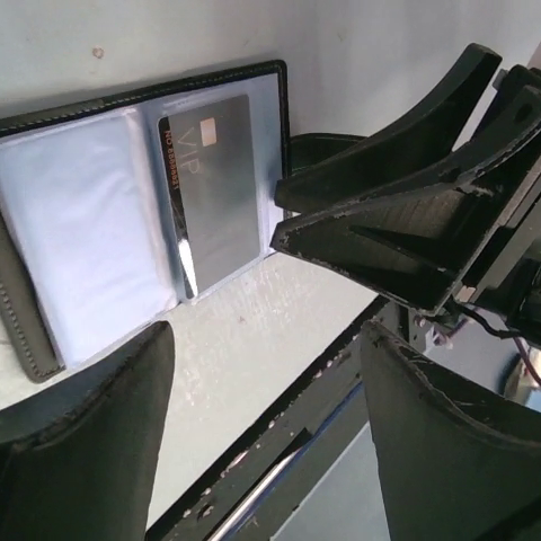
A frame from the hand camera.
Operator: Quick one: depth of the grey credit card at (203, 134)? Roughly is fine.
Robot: approximately 21 cm
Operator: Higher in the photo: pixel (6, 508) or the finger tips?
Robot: the finger tips
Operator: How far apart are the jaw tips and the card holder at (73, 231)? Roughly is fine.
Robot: approximately 9 cm
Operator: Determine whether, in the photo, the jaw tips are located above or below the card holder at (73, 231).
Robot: below
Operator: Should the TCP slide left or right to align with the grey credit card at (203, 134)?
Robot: left
